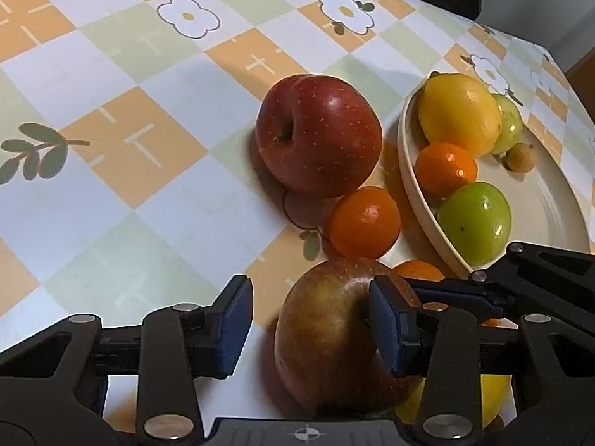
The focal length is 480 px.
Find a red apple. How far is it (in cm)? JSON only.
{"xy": [318, 134], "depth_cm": 21.4}
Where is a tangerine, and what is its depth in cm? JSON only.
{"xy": [366, 223], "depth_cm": 23.0}
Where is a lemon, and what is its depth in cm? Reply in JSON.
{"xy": [457, 115], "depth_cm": 29.6}
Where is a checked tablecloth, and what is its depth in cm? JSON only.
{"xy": [2, 64], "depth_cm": 20.5}
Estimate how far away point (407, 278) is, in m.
0.224
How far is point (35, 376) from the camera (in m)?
0.079
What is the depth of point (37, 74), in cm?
21.3
